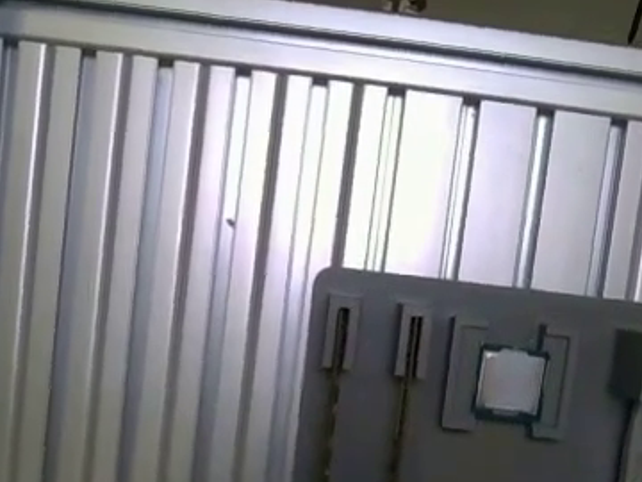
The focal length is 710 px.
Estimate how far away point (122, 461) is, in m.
0.376
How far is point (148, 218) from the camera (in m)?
0.368
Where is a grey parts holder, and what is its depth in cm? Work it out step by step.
Pixel: (539, 470)
Endpoints: (300, 427), (617, 462)
Apparent size = √((617 − 300)² + (462 − 427)²) = 319 px
True size ≈ 16.9 cm
Distance = focal length × true size / apparent size = 710 × 16.9 / 319 = 37.6 cm
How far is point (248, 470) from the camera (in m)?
0.377
